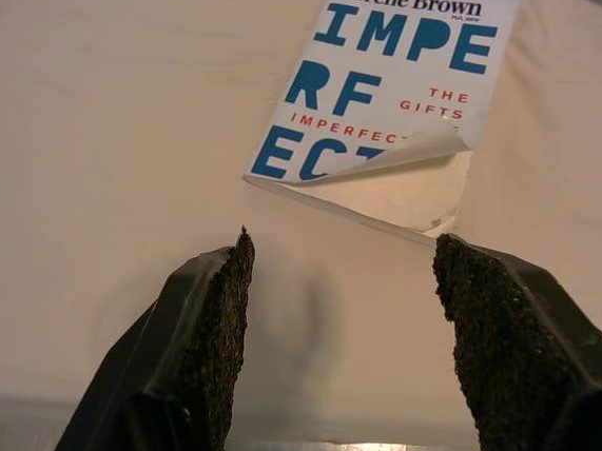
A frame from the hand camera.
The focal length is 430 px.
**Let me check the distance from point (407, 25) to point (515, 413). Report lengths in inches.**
8.8 in

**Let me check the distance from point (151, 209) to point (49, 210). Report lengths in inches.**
2.2 in

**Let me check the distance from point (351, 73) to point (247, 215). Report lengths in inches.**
3.8 in

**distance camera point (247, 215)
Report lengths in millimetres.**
222 mm

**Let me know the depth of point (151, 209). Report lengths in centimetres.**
22.5 cm

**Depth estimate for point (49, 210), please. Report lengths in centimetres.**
22.9 cm

